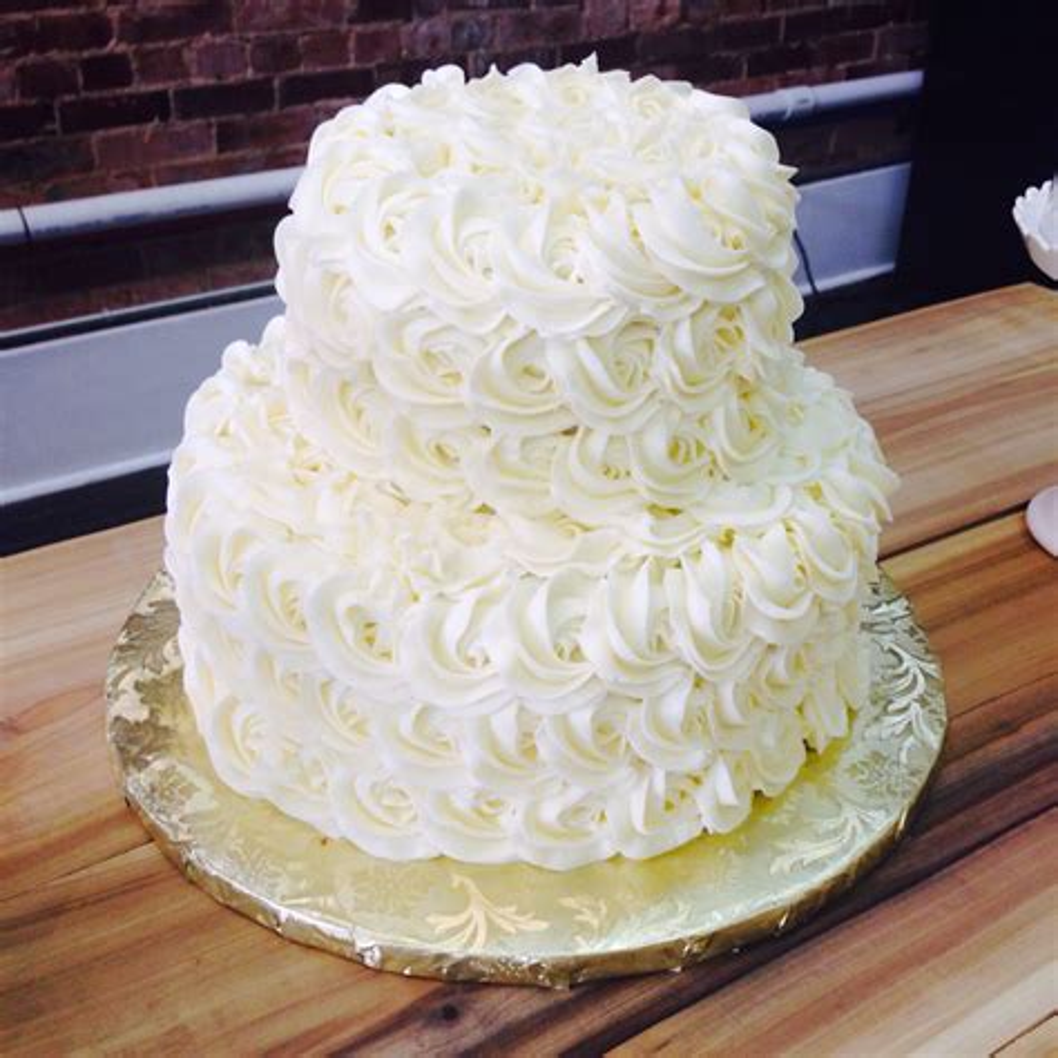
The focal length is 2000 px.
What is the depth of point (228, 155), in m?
3.38
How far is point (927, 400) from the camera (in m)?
3.08
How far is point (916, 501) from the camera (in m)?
2.77
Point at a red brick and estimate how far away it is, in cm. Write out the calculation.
Location: (152, 146)
Opposite edges: (94, 150), (213, 137)
Apparent size = sqrt((213 - 94)^2 + (150 - 137)^2) = 120 px
Physical size ≈ 19.5 cm
Depth = focal length * physical size / apparent size = 2000 * 19.5 / 120 = 325.0 cm
